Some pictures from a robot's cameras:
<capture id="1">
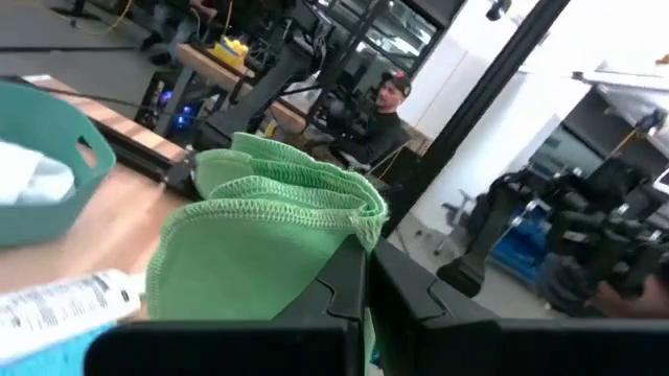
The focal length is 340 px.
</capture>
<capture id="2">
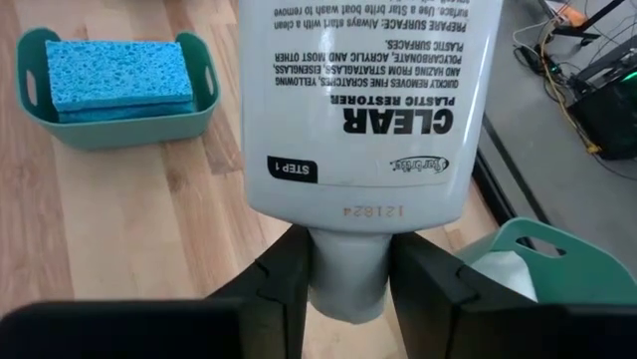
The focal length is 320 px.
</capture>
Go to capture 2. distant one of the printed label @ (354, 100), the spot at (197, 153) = The spot at (197, 153)
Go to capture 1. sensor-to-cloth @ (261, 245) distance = 0.4 feet
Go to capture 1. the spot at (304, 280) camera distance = 0.4 feet
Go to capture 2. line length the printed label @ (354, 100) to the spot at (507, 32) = 10.6 feet
